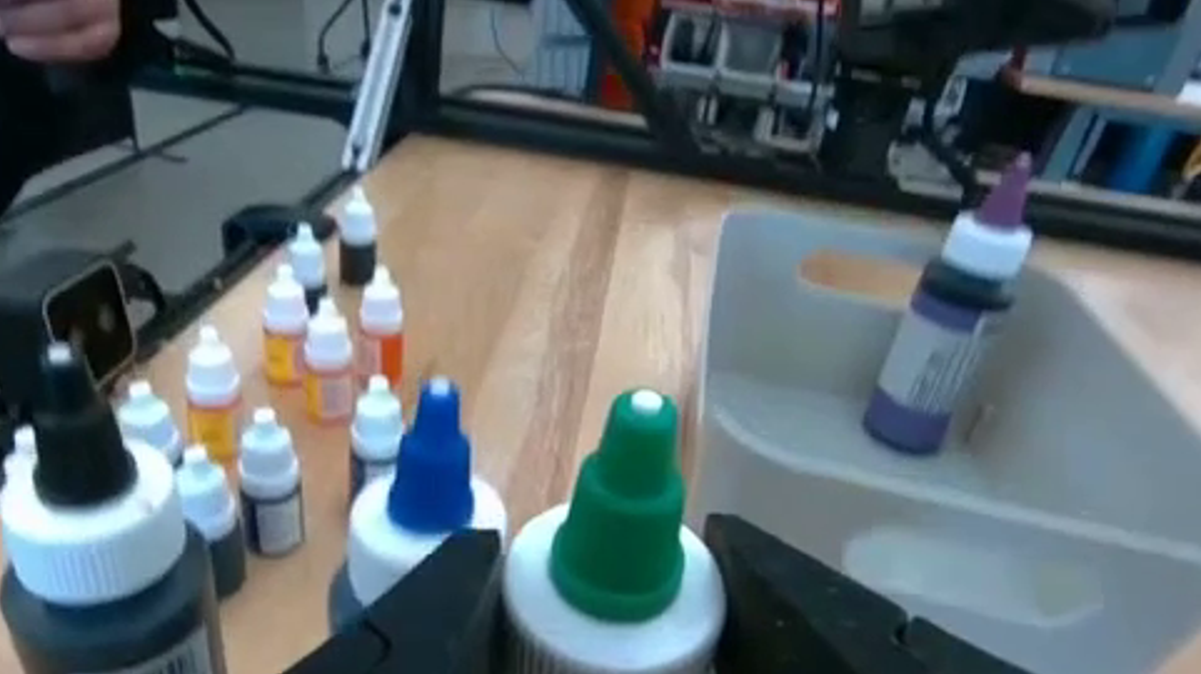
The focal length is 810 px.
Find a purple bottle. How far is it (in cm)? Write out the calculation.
Pixel: (962, 300)
Opposite edges: (891, 446), (1030, 158)
Span in the image = √((1030 - 891)² + (446 - 158)²) = 320 px
Physical span ≈ 12.2 cm
Distance = focal length · physical span / span in the image = 810 · 12.2 / 320 = 30.9 cm
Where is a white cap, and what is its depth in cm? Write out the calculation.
Pixel: (203, 478)
Opposite edges: (189, 450), (220, 537)
Span in the image = √((220 - 189)² + (537 - 450)²) = 92 px
Physical span ≈ 2.6 cm
Distance = focal length · physical span / span in the image = 810 · 2.6 / 92 = 22.9 cm
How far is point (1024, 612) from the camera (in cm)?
19.7
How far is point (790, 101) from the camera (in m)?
2.054
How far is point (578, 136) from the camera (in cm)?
65.0
